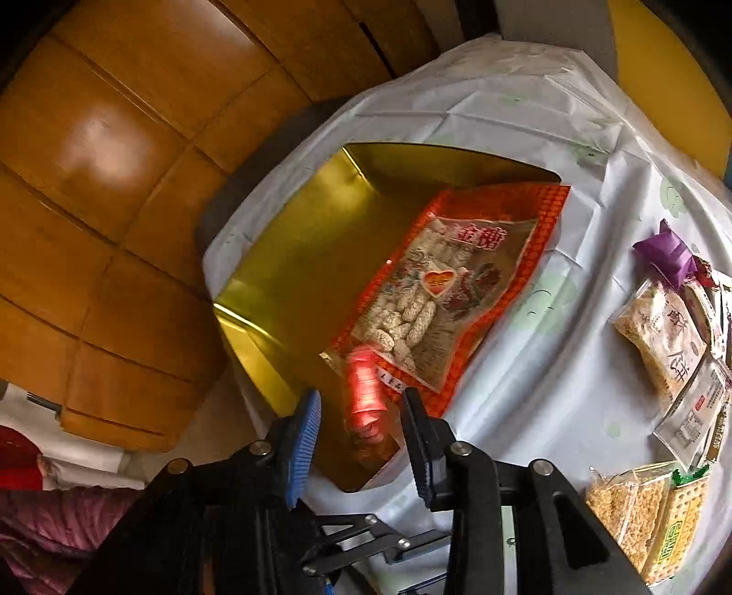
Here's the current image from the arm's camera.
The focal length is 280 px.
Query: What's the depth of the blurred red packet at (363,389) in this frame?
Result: about 17.5cm
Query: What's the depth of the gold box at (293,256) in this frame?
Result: about 33.9cm
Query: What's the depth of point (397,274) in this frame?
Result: about 22.6cm
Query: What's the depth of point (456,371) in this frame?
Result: about 14.5cm
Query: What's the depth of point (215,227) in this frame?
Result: about 63.1cm
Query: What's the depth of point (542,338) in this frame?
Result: about 17.3cm
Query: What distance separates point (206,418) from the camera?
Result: about 112.8cm
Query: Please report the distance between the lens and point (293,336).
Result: about 29.4cm
